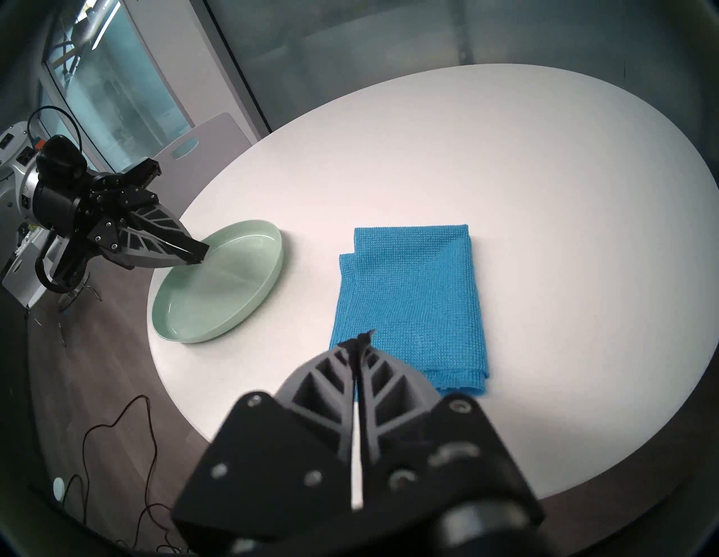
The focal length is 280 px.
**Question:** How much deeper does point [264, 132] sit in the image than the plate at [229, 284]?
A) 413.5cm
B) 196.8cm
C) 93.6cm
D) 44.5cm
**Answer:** C) 93.6cm

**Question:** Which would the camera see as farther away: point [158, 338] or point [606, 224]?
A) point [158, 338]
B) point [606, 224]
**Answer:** A) point [158, 338]

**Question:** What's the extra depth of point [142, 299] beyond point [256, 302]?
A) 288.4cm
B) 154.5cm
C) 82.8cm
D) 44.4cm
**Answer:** B) 154.5cm

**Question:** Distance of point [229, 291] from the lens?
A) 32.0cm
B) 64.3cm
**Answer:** A) 32.0cm

